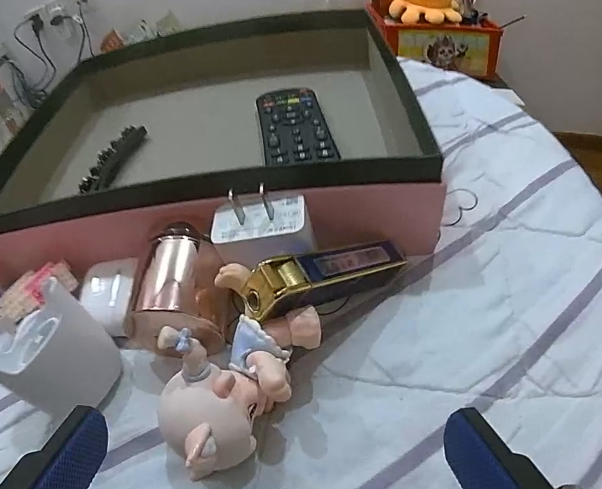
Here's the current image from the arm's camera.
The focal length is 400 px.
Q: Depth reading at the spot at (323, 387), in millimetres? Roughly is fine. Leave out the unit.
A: 160
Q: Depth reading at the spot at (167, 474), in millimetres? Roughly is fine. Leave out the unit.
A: 139
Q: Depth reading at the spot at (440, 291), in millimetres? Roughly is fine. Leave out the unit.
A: 186
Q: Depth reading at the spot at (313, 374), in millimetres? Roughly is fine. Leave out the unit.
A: 165
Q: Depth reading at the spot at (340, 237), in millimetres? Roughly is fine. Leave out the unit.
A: 194
